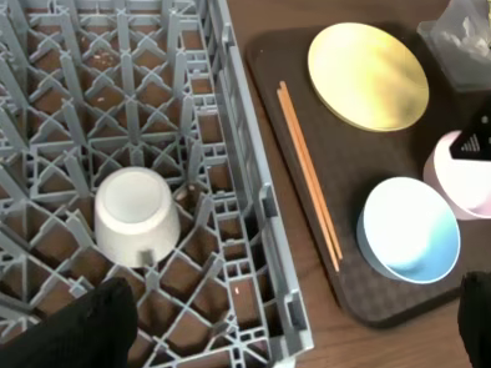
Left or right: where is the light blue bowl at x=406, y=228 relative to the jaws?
right

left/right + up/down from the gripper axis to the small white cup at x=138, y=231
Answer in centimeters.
11.6 cm to the left and 12.0 cm down

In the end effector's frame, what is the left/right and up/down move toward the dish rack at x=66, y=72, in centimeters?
22.6 cm to the left and 3.5 cm down

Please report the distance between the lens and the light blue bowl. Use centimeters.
49.7 cm

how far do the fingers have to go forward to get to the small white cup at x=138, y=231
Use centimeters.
18.3 cm

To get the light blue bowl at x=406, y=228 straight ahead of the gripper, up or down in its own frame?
down

